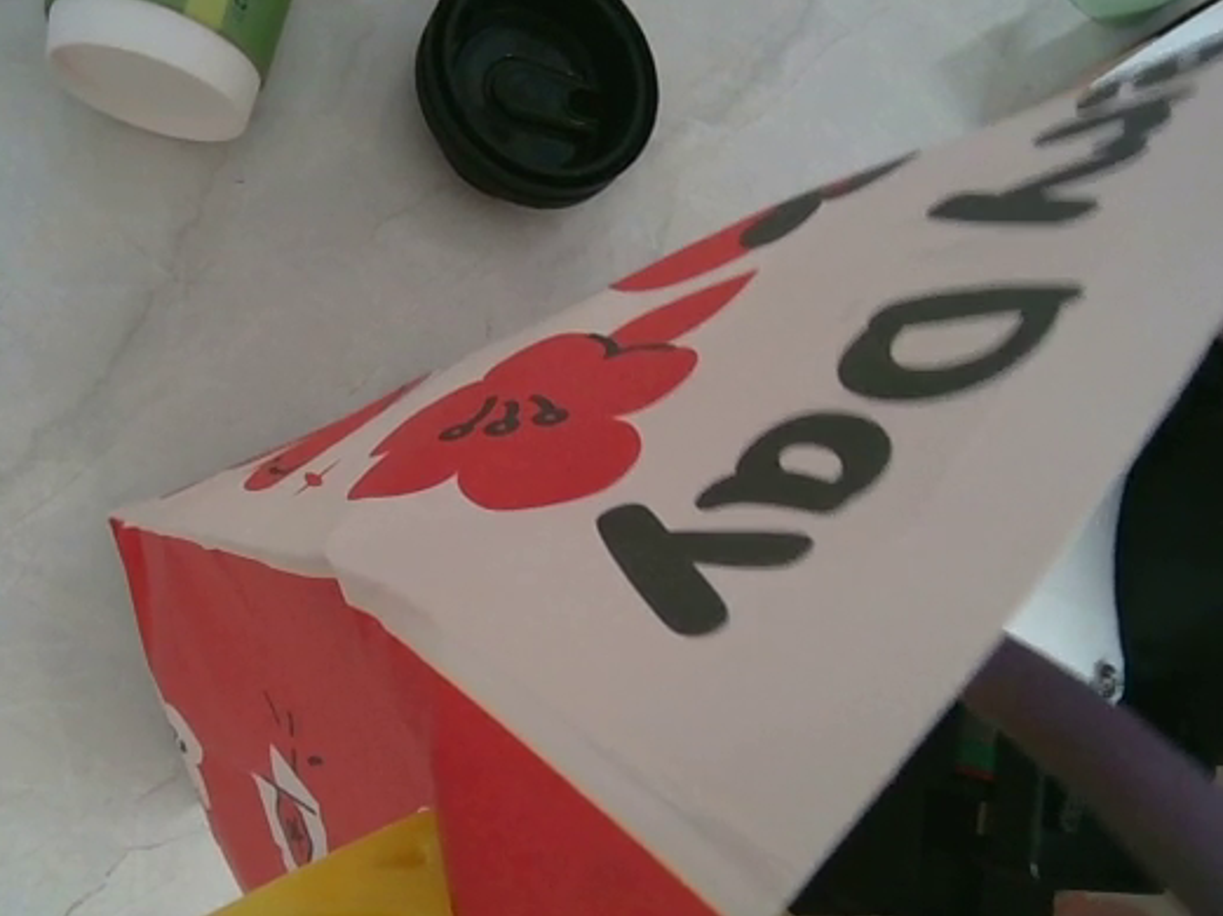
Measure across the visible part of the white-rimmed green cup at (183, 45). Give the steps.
Physical size ≈ 6.6 cm
Endpoints: (45, 45), (275, 45)
Size in pixels = 275 - 45 = 230 px
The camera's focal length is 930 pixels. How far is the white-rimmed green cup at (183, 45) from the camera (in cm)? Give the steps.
Depth = focal length × physical size / size in pixels = 930 × 6.6 / 230 = 26.7 cm
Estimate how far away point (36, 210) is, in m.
0.30
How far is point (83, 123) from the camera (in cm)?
30.8
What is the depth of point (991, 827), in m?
0.14
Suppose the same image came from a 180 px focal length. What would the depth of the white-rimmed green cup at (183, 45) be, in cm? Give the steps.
Depth = focal length × physical size / size in pixels = 180 × 6.6 / 230 = 5.2 cm
